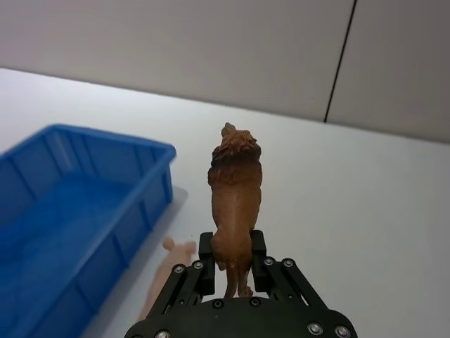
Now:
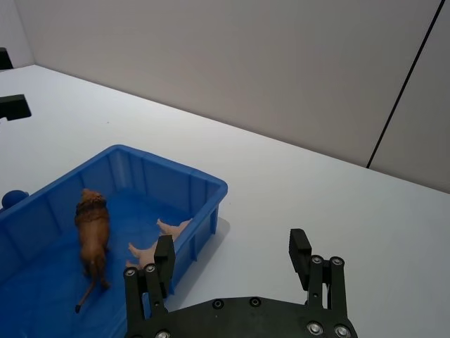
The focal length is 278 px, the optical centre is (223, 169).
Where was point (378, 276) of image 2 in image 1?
[339, 219]
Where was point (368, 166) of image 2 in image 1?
[325, 120]
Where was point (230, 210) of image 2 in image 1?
[187, 178]
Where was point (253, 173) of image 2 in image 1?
[209, 141]
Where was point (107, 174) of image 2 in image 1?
[47, 158]
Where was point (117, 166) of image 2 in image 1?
[57, 148]
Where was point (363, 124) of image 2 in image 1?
[313, 78]
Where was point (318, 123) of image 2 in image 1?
[270, 83]
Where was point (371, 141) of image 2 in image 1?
[324, 94]
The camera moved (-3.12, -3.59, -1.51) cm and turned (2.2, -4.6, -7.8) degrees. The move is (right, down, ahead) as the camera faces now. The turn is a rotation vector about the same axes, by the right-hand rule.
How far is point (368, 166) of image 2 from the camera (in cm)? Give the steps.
Match in image 1: (325, 120)
Lens distortion: small
Corrected for the turn = (325, 120) rotated by (-2.2, 4.6, 7.8) degrees = (356, 146)
Parallax in y = 146 - 166 = -20 px
Pixels from centre = 146 - 169 = -23 px
Depth = (focal length * move down - pixels from centre * move ahead) / parallax = (278 * (-3.59) - (-23) * (-1.51)) / (-20) = (-998.02 - 34.73) / (-20) = -1032.75 / (-20) = 51.6 cm
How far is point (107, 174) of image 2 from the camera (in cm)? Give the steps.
Match in image 1: (47, 158)
Lens distortion: small
Corrected for the turn = (47, 158) rotated by (-2.2, 4.6, 7.8) degrees = (79, 148)
Parallax in x = 79 - 107 = -28 px
Pixels from centre = 79 - 223 = -144 px
Depth = (focal length * move right - pixels from centre * move ahead) / parallax = (278 * (-3.12) - (-144) * (-1.51)) / (-28) = (-867.36 - 217.44) / (-28) = -1084.8 / (-28) = 38.7 cm
